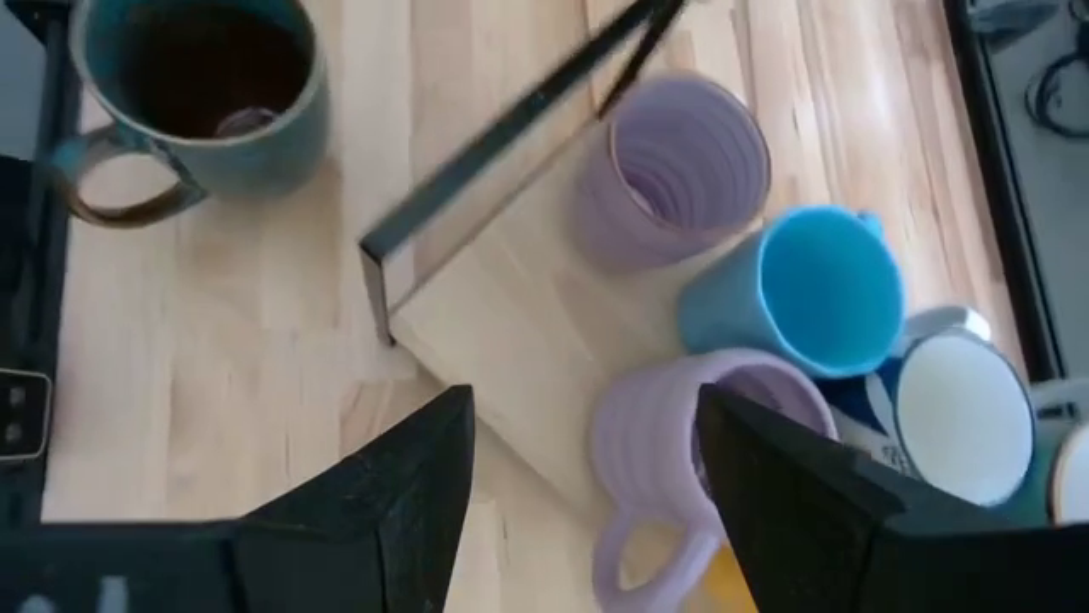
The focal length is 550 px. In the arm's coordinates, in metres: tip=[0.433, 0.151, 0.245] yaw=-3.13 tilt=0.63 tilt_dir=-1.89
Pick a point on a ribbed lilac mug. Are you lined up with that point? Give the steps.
Ribbed lilac mug: pixel (683, 460)
Where the gripper would land if lowered vertically: (464, 430)
Offset right in the image ≈ 0.081 m
Offset up in the image ≈ -0.016 m
Image right, in the arm's axes = (cos(yaw), sin(yaw)) = (cos(-3.13), sin(-3.13)) = (-1.000, -0.012)
Image up, in the arm's axes = (-sin(yaw), cos(yaw)) = (0.012, -1.000)
Move = offset right × image right + offset up × image up = 0.081 × (-1.000, -0.012) + (-0.016) × (0.012, -1.000) = (-0.081, 0.015) m
New position = tip + move = (0.433, 0.151) + (-0.081, 0.015) = (0.352, 0.166) m
Length of the move = √((-0.081)² + 0.015²) = 0.082 m
Lined up (within 0.02 m)? 0.082 ≥ 0.02, so no
